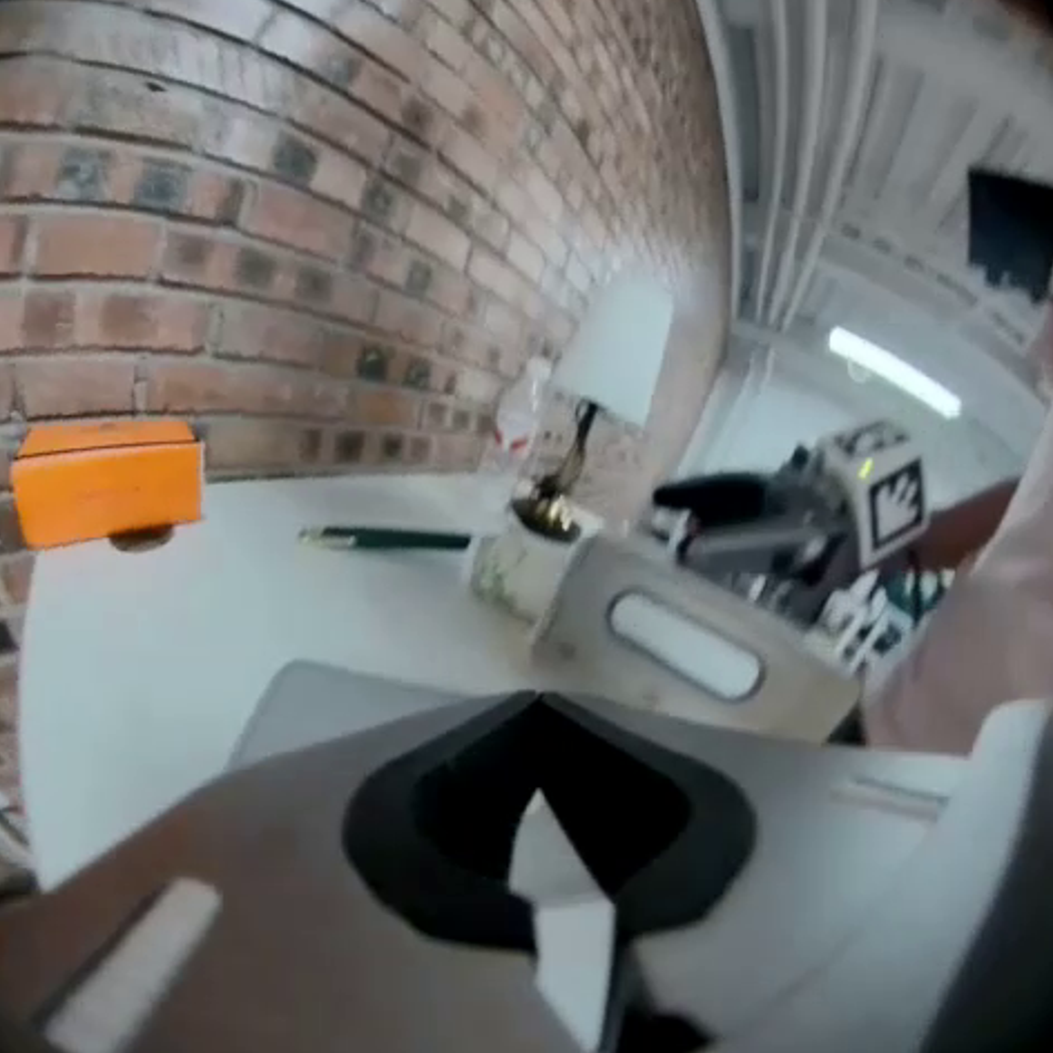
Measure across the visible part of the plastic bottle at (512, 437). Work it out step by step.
Real size ≈ 21.6 cm
Edges: (492, 507), (535, 357)
Apparent size = √((535 − 492)² + (507 − 357)²) = 156 px
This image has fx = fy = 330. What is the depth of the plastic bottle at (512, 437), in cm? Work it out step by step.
Depth = focal length × real size / apparent size = 330 × 21.6 / 156 = 45.7 cm
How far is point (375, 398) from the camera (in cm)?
42.4
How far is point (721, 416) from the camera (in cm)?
286.8
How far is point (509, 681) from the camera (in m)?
0.240
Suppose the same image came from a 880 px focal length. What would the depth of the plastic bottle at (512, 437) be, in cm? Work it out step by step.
Depth = focal length × real size / apparent size = 880 × 21.6 / 156 = 121.8 cm
